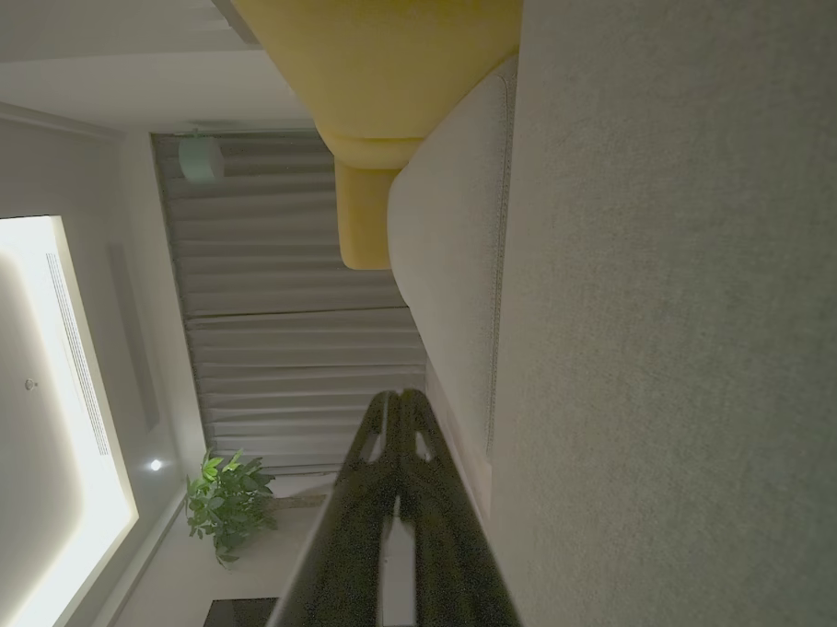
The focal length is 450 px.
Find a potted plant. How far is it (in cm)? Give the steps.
Pixel: (227, 501)
Opposite edges: (227, 458), (234, 560)
Size in pixels = √((234 − 227)² + (560 − 458)²) = 102 px
Actual size ≈ 77.8 cm
Depth = focal length × actual size / size in pixels = 450 × 77.8 / 102 = 343.2 cm
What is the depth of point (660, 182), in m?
0.171
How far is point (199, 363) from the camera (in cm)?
395.4
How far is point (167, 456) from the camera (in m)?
4.097
